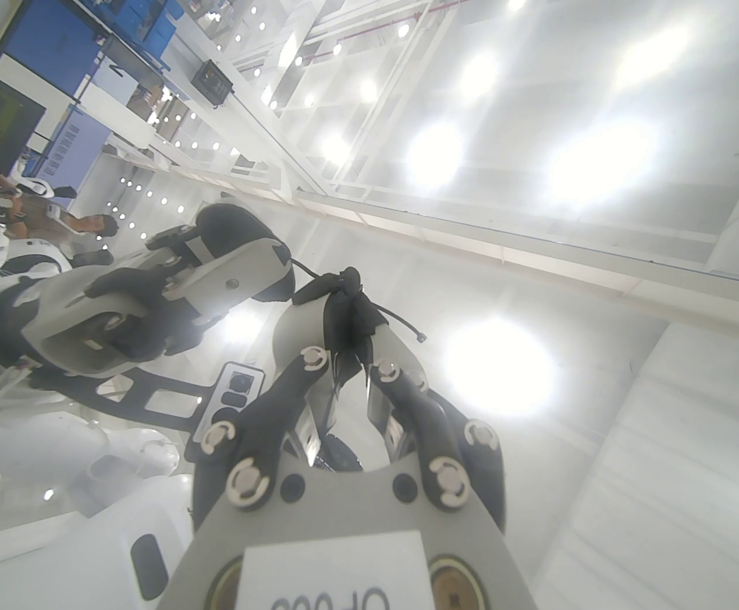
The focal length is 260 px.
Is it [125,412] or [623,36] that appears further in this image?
[623,36]

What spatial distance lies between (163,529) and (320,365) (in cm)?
42.2

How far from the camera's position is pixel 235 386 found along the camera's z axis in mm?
196

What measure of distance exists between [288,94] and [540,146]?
18.116ft

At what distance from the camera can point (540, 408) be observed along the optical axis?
3.508 metres

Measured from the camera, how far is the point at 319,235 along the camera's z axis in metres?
5.457

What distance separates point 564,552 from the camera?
126.17 inches

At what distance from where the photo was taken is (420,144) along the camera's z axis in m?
4.335

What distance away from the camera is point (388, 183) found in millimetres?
4635

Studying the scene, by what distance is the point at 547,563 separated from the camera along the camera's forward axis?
327.4cm

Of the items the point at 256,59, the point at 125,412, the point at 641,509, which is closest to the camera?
the point at 125,412

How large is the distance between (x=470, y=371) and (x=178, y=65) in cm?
670.6

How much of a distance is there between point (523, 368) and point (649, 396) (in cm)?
116.7

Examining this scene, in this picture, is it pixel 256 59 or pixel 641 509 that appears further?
pixel 256 59

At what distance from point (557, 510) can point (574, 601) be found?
896 mm

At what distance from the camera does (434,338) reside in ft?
13.655

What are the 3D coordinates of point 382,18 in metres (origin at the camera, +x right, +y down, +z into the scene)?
(0.205, -5.194, 4.677)

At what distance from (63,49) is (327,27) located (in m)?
4.498

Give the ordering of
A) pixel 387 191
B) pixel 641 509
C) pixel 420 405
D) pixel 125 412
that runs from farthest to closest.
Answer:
pixel 387 191 → pixel 641 509 → pixel 125 412 → pixel 420 405

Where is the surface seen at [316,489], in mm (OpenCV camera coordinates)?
(-13, 44, 62)

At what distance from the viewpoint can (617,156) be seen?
3.150 m

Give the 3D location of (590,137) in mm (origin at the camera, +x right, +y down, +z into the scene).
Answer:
(2647, -2025, 3272)
